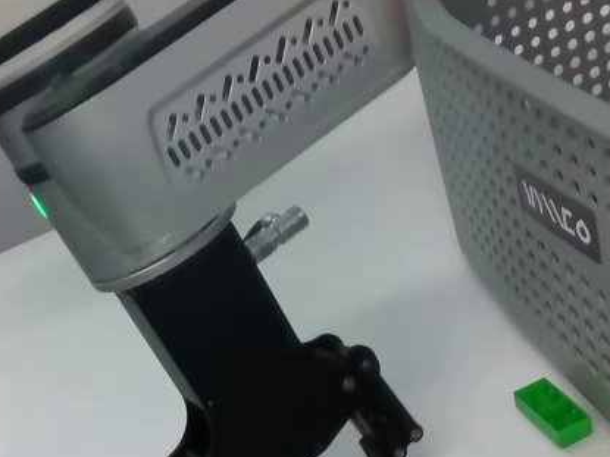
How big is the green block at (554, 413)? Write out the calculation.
Actual span ≈ 3.1 cm
Edge pixels: (526, 387), (582, 439)
Span in the image = √((582 - 526)² + (439 - 387)²) = 76 px
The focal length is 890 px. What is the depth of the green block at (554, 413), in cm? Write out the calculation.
Depth = focal length × actual span / span in the image = 890 × 3.1 / 76 = 36.3 cm
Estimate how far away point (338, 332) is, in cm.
48.3
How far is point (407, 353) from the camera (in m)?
0.450
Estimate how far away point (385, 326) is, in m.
0.472
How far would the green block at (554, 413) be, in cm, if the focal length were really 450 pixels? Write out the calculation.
Depth = focal length × actual span / span in the image = 450 × 3.1 / 76 = 18.4 cm
